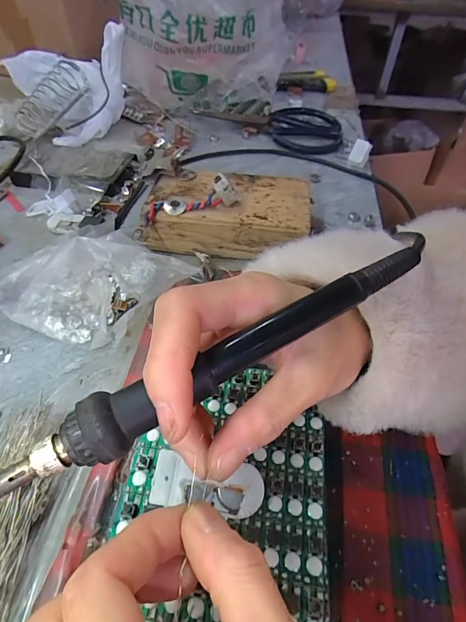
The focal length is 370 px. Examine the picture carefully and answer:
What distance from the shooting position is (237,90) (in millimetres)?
526

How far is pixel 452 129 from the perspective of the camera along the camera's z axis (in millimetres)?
1540

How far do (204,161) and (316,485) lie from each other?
0.391 metres

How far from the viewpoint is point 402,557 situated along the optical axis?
188 mm

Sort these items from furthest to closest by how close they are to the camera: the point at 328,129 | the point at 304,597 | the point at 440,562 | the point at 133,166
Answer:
the point at 328,129, the point at 133,166, the point at 440,562, the point at 304,597

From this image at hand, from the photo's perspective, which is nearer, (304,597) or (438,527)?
(304,597)

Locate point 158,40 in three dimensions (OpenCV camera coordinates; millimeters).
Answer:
(-84, -307, 425)

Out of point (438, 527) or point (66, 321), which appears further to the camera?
point (66, 321)

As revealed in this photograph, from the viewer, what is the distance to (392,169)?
5.257 feet

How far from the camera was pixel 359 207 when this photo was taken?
1.305 feet

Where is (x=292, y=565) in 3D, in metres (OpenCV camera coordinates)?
(0.026, 0.110, 0.163)

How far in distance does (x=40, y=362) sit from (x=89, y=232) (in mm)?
122

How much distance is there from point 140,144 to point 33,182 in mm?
138

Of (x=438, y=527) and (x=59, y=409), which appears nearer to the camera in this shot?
(x=438, y=527)

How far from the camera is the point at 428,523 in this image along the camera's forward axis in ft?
0.651

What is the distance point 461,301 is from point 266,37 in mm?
488

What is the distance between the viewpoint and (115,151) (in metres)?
0.441

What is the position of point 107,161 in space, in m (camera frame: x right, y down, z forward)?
(-0.140, -0.168, 0.420)

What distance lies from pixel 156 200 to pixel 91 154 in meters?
0.161

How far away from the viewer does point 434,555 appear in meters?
0.189

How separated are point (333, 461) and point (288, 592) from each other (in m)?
0.079

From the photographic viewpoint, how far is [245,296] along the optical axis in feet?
0.460

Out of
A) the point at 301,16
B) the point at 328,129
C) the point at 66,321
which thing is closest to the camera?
the point at 66,321
